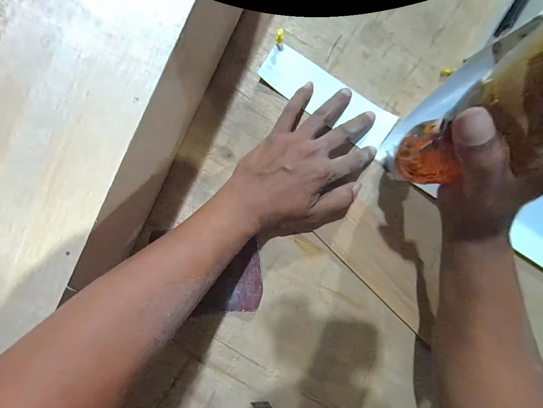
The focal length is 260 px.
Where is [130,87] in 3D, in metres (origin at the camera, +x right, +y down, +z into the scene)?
(-0.096, -0.079, 0.179)

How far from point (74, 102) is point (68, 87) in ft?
0.033

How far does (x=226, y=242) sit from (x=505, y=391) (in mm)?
266

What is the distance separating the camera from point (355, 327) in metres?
0.305

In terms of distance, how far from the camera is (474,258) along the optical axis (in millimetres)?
207

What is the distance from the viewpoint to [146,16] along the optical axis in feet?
0.585

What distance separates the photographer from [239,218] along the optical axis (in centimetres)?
22.8

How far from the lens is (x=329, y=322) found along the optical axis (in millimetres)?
303

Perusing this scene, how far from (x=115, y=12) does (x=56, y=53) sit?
0.048 metres

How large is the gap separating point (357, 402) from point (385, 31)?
425 millimetres

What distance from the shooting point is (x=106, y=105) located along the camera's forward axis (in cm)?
17.9

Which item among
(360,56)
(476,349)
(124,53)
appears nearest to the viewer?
(124,53)

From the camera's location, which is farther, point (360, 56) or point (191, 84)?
point (360, 56)

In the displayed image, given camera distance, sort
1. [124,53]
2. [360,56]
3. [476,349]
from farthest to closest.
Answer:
[360,56], [476,349], [124,53]

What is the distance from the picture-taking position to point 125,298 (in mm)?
161

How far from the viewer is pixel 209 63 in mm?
253

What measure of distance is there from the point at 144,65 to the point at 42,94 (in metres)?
0.071

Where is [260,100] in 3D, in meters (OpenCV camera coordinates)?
(-0.012, -0.112, 0.284)

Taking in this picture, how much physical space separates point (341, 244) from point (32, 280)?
26.8 cm

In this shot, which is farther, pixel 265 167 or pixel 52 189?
pixel 265 167

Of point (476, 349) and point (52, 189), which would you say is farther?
point (476, 349)

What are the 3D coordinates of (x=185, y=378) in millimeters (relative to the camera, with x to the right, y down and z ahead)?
(-96, 195, 293)

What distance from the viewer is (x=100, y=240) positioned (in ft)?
0.659
